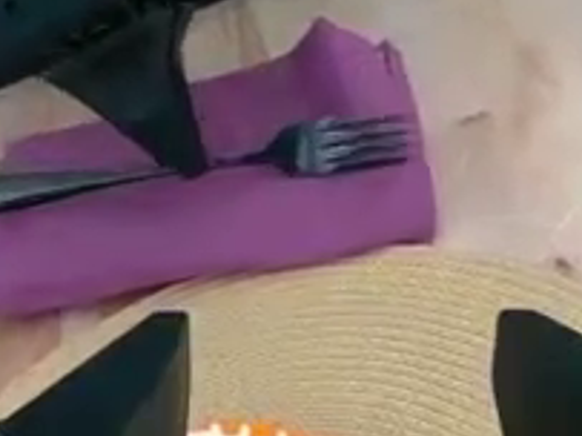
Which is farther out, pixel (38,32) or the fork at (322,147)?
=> The fork at (322,147)
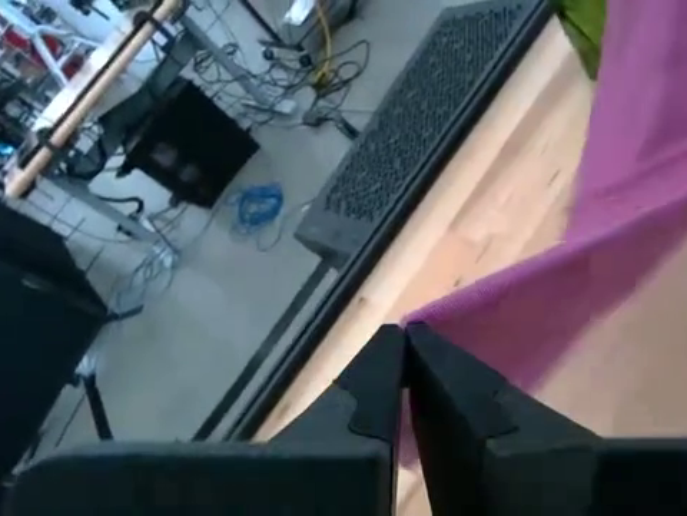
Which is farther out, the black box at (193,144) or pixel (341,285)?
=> The black box at (193,144)
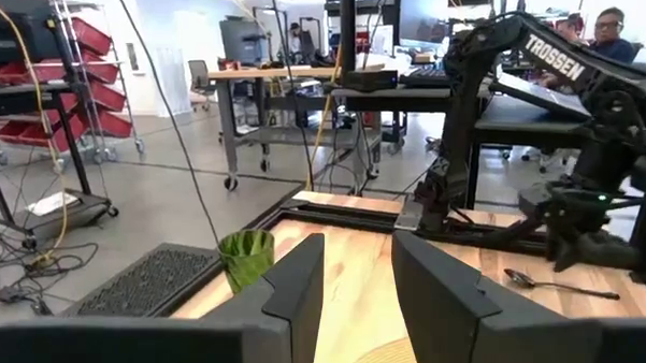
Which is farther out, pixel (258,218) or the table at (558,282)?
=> Pixel (258,218)
